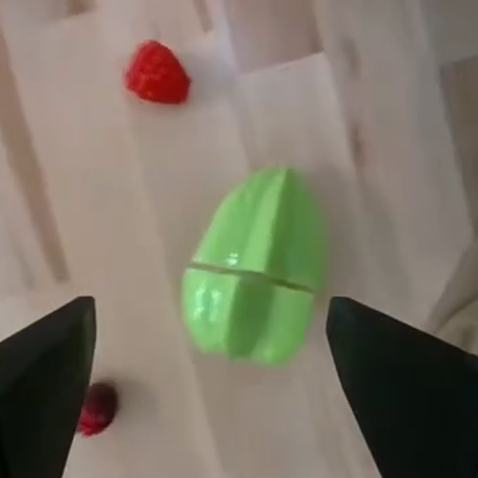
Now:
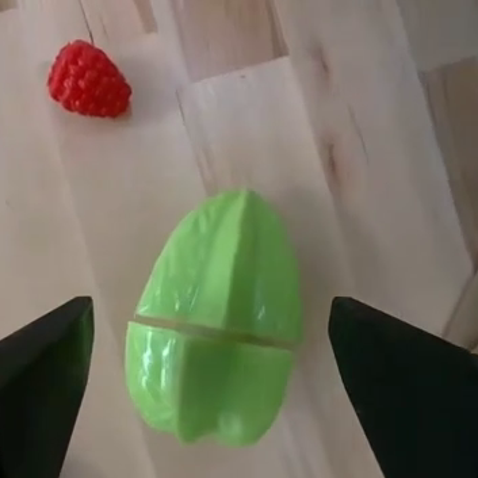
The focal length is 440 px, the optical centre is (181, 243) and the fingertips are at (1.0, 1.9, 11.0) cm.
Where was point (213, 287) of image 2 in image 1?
[255, 244]
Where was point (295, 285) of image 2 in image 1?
[321, 244]
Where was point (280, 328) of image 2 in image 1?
[308, 277]
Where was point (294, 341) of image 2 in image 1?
[318, 288]
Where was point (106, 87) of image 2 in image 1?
[172, 79]
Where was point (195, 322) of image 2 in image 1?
[240, 269]
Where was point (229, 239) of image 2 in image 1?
[270, 207]
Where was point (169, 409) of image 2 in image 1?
[217, 337]
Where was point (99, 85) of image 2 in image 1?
[167, 78]
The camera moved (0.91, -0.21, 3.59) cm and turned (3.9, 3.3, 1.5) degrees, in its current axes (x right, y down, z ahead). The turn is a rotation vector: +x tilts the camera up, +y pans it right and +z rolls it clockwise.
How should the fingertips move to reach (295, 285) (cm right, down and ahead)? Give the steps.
Match in image 1: (321, 244)
Lens distortion: small
Corrected for the turn = (321, 244) rotated by (-3.9, -3.3, -1.5) degrees = (294, 270)
Parallax in y = 270 - 285 = -15 px
Pixels from centre = 270 - 243 = 27 px
Depth = (focal length × move down - pixels from centre × move ahead) / parallax = (440 × (-0.21) - 27 × 3.59) / (-15) = (-92.4 - 96.93) / (-15) = -189.33 / (-15) = 12.6 cm
Right of the camera = (x - centre x) × depth / focal length = (295 - 181) × 12.6 / 440 = 3.3 cm
Down from the camera = (y - centre y) × depth / focal length = (285 - 243) × 12.6 / 440 = 1.2 cm
Offset = (right, down, depth) - fingertips = (3.3, 1.2, 12.6) - (1.0, 1.9, 11.0) = (2.3, -0.7, 1.6) cm
Between the fingers? no
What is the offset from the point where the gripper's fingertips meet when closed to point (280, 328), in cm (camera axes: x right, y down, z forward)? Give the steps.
Match in image 1: (308, 277)
Lens distortion: small
Corrected for the turn = (308, 277) rotated by (-3.9, -3.3, -1.5) degrees = (283, 304)
Parallax in y = 304 - 328 = -24 px
Pixels from centre = 304 - 243 = 61 px
Depth = (focal length × move down - pixels from centre × move ahead) / parallax = (440 × (-0.21) - 61 × 3.59) / (-24) = (-92.4 - 218.99) / (-24) = -311.39 / (-24) = 13.0 cm
Right of the camera = (x - centre x) × depth / focal length = (280 - 181) × 13.0 / 440 = 2.9 cm
Down from the camera = (y - centre y) × depth / focal length = (328 - 243) × 13.0 / 440 = 2.5 cm
Offset = (right, down, depth) - fingertips = (2.9, 2.5, 13.0) - (1.0, 1.9, 11.0) = (1.9, 0.6, 2.0) cm
Between the fingers? no
